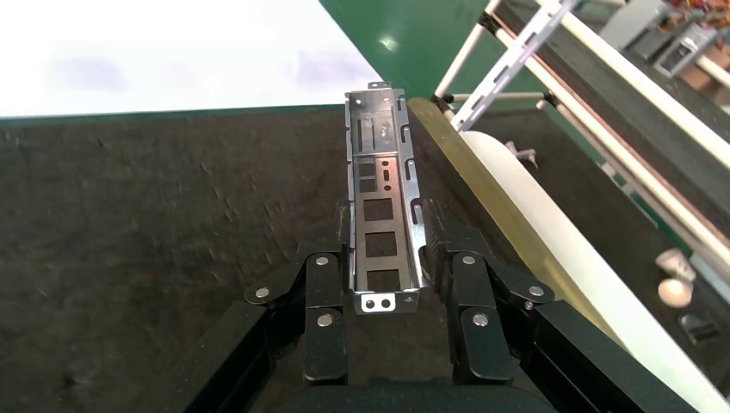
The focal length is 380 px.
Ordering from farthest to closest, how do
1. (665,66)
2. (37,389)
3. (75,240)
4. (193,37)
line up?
(665,66) > (193,37) > (75,240) > (37,389)

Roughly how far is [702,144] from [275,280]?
35.03 inches

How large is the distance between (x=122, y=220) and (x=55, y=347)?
7.3cm

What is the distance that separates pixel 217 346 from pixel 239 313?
0.47 inches

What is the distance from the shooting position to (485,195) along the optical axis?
364mm

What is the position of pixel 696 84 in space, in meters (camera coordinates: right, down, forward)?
(1.055, -0.403, 1.184)

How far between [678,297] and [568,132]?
0.75 m

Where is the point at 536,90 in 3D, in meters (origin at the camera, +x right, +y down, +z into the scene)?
(0.751, -0.530, 1.639)

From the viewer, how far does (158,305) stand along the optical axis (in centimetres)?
19.6

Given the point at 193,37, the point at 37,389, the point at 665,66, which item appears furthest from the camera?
the point at 665,66

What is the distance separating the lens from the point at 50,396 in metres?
0.16

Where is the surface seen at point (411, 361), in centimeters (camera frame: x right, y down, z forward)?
(2.8, 9.4, 23.2)

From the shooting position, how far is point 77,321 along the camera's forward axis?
7.02 inches

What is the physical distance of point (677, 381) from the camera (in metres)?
0.38

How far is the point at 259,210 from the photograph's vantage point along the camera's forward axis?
25.5 cm

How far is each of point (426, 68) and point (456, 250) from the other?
159.8 centimetres

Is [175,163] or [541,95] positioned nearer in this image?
[175,163]

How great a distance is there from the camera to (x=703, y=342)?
1042mm

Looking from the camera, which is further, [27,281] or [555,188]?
[555,188]

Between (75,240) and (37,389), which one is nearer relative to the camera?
(37,389)

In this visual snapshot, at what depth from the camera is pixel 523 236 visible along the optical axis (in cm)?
35.1

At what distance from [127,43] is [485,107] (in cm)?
44.0

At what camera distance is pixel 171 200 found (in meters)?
0.23
